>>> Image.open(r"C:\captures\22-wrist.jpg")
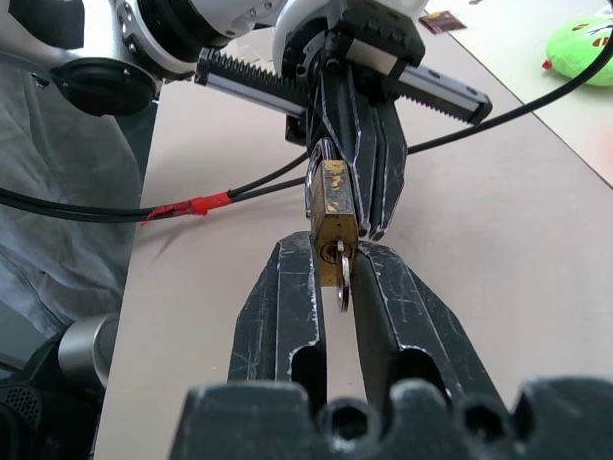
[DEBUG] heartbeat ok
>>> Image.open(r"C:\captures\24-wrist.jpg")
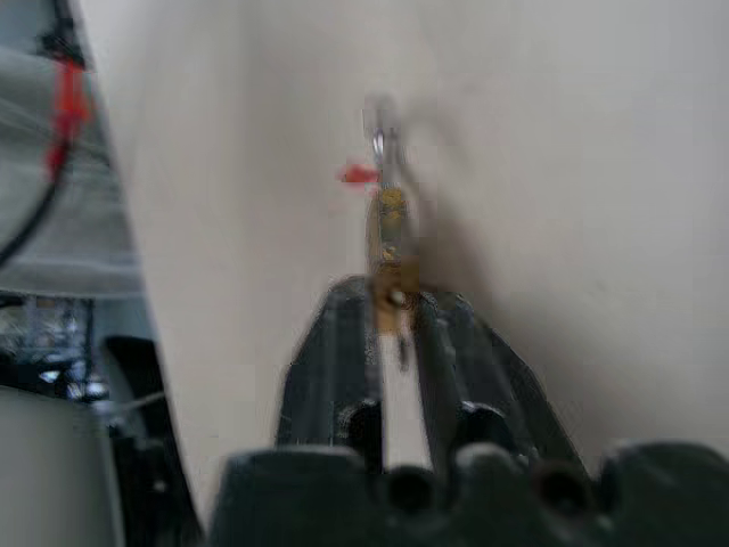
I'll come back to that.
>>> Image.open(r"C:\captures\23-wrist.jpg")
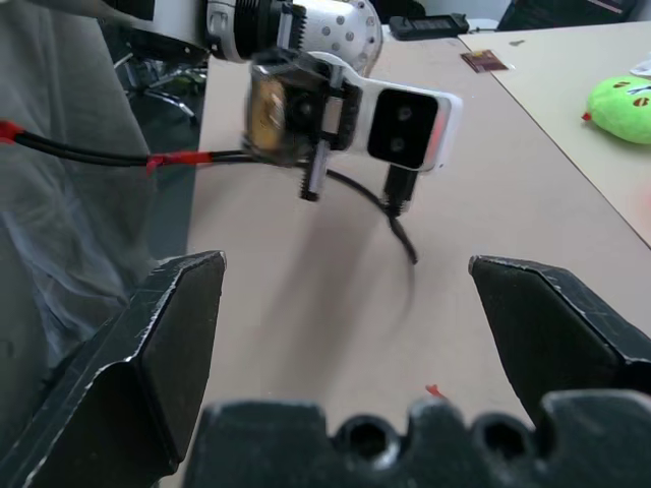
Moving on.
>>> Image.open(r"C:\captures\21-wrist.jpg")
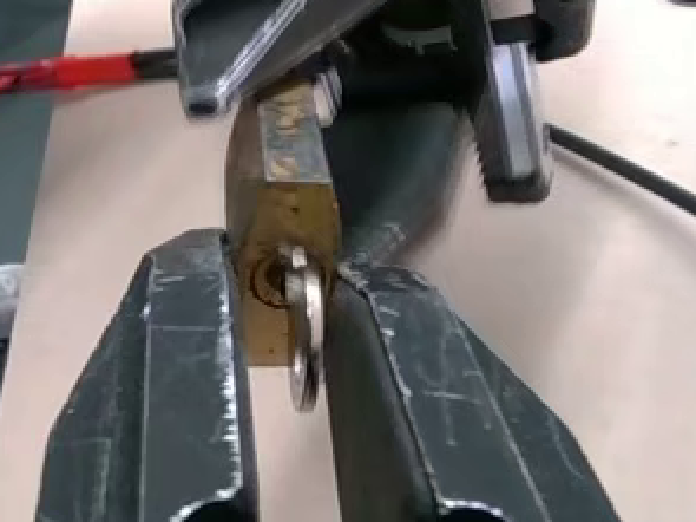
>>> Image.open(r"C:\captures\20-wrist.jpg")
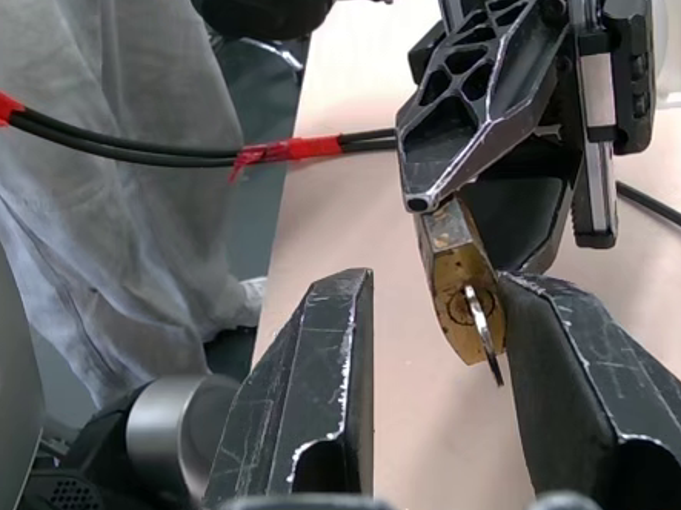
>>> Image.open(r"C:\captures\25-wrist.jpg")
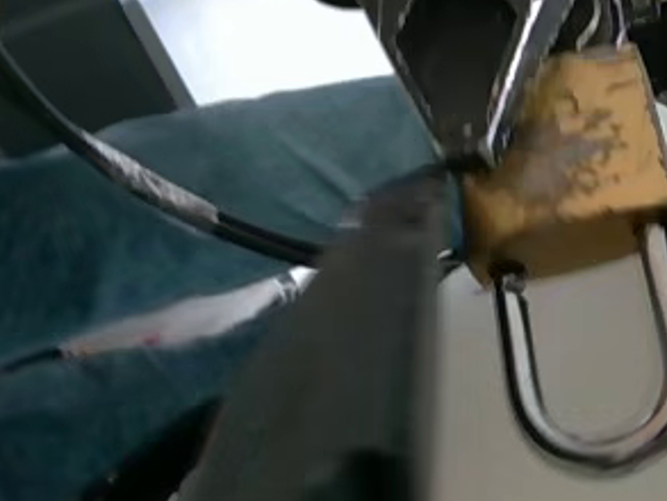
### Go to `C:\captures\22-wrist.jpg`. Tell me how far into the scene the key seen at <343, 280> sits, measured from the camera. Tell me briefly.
Roughly 9.1 centimeters from the viewpoint.

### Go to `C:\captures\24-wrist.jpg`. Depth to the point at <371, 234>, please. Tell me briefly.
Estimated at 10.8 centimeters.

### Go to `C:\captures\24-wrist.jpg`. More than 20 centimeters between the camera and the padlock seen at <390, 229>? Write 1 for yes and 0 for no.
0

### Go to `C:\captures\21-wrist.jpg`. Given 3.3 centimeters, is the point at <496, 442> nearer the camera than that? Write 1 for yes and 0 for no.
0

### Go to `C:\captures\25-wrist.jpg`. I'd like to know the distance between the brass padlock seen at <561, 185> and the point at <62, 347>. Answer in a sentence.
My estimate is 95.2 centimeters.

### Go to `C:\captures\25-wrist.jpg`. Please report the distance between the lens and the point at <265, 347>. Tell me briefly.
Depth: 8.1 centimeters.

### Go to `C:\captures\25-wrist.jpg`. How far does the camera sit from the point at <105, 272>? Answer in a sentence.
The depth is 83.5 centimeters.

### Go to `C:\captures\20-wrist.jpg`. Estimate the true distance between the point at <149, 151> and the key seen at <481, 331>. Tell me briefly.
Roughly 29.0 centimeters in a straight line.

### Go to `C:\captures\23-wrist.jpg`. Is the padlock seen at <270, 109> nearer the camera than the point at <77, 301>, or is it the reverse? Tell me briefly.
Should be the padlock seen at <270, 109>.

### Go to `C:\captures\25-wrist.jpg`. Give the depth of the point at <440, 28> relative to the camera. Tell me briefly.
Roughly 9.4 centimeters.

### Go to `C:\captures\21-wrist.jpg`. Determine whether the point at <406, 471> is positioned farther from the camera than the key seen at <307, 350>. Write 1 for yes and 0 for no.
0

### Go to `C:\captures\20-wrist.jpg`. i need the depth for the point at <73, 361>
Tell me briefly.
Maybe 74.8 centimeters.

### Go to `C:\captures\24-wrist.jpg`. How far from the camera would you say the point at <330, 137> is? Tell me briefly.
About 14.2 centimeters from the camera.

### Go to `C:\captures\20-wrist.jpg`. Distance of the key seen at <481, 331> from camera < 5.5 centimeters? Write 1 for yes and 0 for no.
0

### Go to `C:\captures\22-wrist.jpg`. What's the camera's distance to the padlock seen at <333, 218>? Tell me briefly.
9.2 centimeters from the camera.

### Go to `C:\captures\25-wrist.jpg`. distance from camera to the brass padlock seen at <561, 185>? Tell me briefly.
Approximately 10.5 centimeters.

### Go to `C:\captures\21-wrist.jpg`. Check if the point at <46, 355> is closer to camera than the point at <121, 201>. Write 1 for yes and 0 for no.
1

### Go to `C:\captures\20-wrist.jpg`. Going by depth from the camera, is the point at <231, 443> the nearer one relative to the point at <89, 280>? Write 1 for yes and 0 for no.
1

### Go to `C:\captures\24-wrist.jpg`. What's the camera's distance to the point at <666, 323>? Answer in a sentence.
Its depth is about 7.9 centimeters.

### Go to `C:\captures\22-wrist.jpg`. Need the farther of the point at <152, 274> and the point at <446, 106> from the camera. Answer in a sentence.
The point at <152, 274> is further away.

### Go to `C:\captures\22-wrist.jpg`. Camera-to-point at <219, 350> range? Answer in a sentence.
Its depth is about 25.5 centimeters.

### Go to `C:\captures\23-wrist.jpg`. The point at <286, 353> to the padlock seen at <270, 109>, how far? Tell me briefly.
16.9 centimeters

